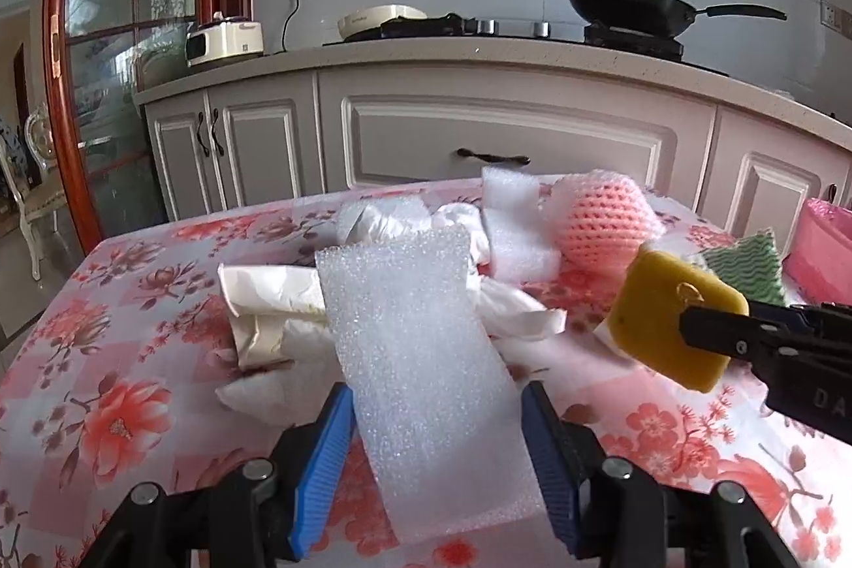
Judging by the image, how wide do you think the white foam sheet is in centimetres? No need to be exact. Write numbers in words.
Five centimetres.
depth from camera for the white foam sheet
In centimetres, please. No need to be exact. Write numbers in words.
Twelve centimetres.
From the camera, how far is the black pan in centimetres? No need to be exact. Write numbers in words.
Fifty-seven centimetres.
